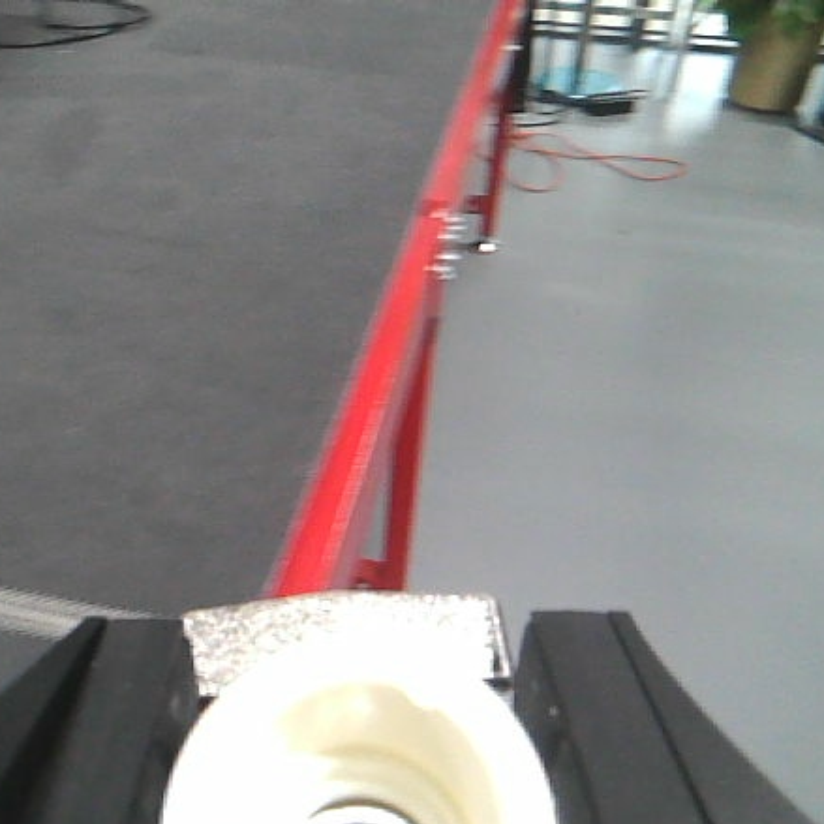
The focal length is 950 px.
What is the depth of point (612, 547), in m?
2.065
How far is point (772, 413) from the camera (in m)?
2.442
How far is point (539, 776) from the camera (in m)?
0.096
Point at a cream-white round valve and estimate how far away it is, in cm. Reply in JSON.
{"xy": [359, 761], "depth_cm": 10.8}
